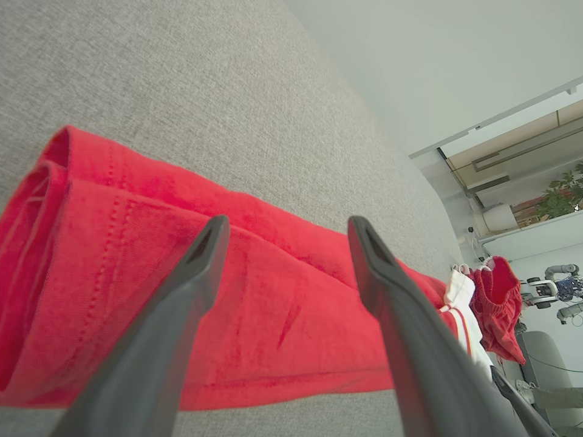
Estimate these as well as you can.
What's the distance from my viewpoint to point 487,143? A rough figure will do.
316 cm
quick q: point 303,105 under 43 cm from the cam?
yes
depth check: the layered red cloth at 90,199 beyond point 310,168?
no
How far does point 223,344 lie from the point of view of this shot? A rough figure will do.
13 cm
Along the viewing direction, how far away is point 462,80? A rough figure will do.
74 cm
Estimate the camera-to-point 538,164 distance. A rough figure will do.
332 cm
